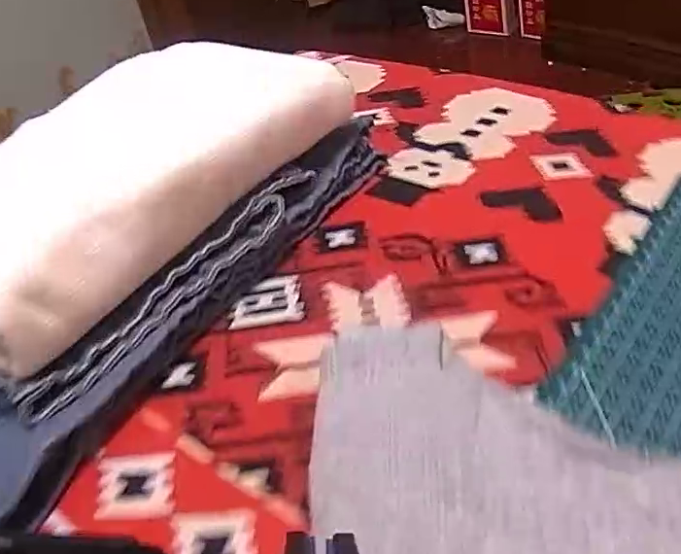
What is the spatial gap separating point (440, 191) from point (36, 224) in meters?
0.203

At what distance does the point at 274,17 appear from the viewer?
2396 mm

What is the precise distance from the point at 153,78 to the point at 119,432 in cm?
19.7

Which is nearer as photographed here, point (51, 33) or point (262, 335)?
point (262, 335)

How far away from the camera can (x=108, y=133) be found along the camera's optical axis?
0.326m

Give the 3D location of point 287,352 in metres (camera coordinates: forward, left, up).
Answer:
(0.296, 0.022, -0.031)

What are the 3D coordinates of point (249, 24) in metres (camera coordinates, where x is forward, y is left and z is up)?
(2.415, 0.311, 0.893)

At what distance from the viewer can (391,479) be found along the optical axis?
21.2 centimetres

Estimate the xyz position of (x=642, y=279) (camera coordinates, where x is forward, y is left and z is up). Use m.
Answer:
(0.295, -0.131, 0.002)

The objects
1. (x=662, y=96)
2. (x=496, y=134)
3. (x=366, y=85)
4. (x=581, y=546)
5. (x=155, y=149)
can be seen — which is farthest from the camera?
(x=662, y=96)

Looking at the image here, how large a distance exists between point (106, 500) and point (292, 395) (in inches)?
3.26

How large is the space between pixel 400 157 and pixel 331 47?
5.838 ft

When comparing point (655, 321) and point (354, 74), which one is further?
point (354, 74)

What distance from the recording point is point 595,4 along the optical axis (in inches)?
62.27

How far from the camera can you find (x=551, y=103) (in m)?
0.440

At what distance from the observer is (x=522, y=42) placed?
188.0 cm

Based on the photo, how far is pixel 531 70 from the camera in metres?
1.714

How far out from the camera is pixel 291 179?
34.7 cm

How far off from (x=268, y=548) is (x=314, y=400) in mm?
66

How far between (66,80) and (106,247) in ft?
4.644

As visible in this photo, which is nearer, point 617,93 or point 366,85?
point 366,85

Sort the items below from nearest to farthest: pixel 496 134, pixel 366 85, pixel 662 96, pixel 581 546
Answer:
pixel 581 546
pixel 496 134
pixel 366 85
pixel 662 96

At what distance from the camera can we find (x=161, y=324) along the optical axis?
0.292 meters
